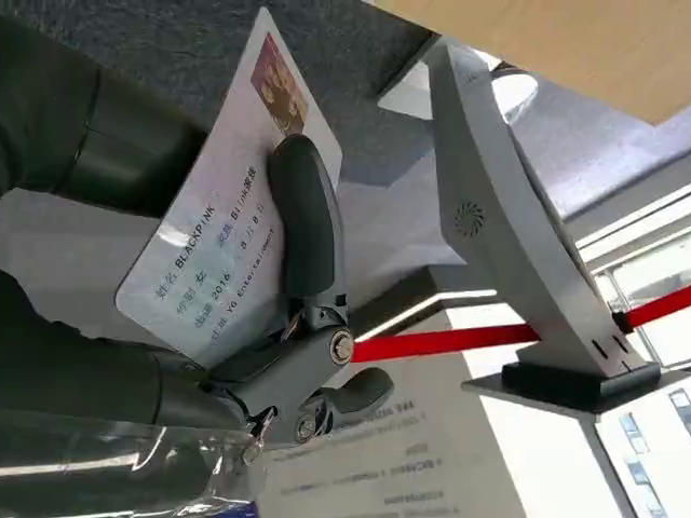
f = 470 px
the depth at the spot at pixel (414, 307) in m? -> 3.46
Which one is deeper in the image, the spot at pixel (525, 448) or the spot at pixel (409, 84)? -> spot at pixel (525, 448)
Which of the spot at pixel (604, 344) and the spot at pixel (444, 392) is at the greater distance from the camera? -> spot at pixel (444, 392)
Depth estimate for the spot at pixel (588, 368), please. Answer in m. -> 1.05
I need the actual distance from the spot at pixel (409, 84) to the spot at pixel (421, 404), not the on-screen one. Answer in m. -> 2.54
